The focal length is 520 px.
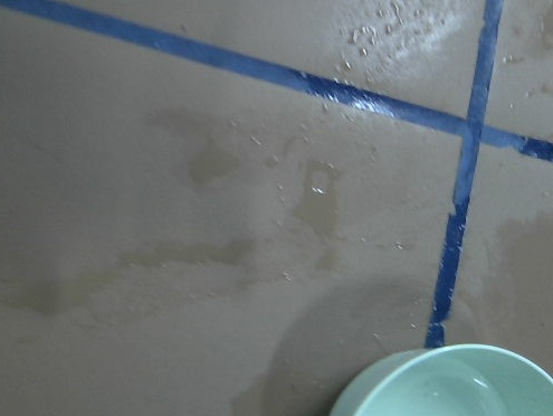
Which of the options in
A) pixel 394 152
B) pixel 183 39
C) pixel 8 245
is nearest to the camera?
pixel 8 245

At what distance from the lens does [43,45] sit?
0.760 ft

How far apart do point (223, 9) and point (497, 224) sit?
17.8 centimetres

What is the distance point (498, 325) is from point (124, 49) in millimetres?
232

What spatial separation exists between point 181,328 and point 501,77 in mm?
212

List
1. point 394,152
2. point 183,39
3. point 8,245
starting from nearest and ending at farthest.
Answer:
point 8,245, point 183,39, point 394,152

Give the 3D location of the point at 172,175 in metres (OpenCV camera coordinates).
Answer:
(-0.048, -0.015, 0.241)

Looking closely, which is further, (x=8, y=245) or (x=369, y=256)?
(x=369, y=256)

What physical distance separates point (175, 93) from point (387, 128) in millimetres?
107

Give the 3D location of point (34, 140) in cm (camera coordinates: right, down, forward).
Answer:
(-10.8, -3.0, 22.8)

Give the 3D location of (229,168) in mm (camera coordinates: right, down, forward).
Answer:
(-22, -19, 247)

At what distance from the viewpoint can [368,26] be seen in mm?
268

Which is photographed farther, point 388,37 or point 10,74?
point 388,37

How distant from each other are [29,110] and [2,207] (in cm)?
4.5

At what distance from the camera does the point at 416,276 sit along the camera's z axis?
26.5cm

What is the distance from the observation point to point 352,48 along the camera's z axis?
0.266m

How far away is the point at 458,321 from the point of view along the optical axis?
269mm

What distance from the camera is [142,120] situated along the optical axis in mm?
239

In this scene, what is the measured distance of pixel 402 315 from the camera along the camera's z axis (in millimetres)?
262

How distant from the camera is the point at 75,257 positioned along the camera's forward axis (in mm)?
229

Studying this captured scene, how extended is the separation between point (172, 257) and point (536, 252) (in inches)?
7.55

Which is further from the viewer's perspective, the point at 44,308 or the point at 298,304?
the point at 298,304

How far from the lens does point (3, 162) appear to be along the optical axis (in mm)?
225
